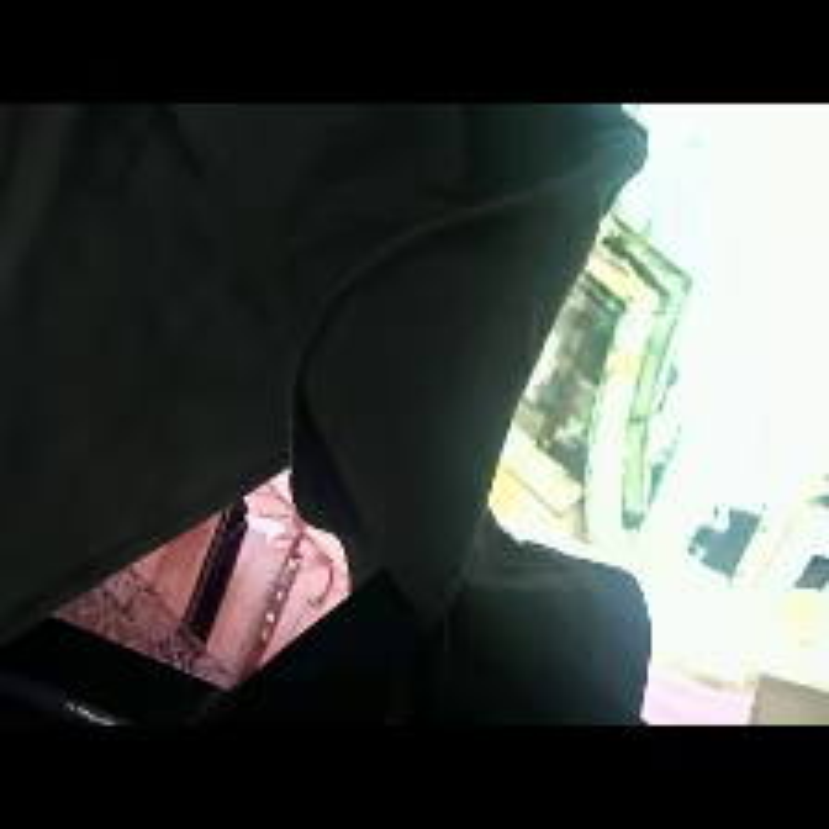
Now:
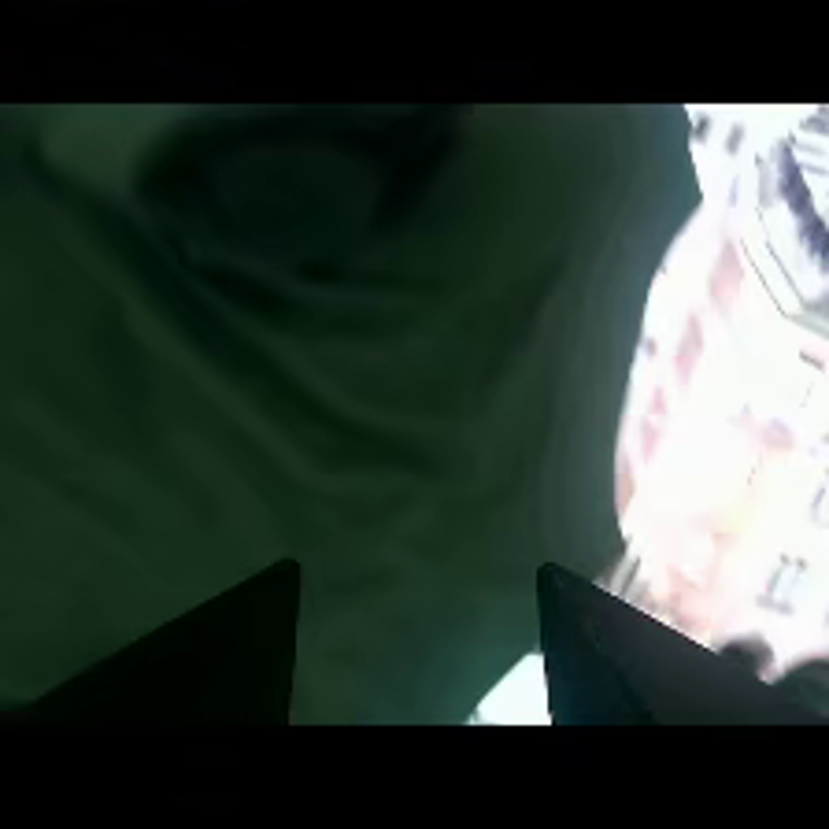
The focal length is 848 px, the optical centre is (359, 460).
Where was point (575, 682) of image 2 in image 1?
on the gripper
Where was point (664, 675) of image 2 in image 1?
on the gripper
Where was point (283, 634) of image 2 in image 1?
on the gripper
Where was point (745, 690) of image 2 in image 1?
on the gripper
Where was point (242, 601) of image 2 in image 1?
on the gripper
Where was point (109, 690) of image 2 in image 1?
on the gripper
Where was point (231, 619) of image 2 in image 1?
on the gripper
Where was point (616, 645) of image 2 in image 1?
on the gripper
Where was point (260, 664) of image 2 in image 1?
on the gripper
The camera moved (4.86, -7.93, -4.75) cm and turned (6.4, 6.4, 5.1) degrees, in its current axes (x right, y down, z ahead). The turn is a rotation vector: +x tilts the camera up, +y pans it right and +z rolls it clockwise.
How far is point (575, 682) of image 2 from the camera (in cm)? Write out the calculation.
Match in image 1: it moves with the camera, so can't triangulate
Estimated depth: about 14.4 cm
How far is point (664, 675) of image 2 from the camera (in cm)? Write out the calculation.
Match in image 1: it moves with the camera, so can't triangulate
Estimated depth: about 11.5 cm
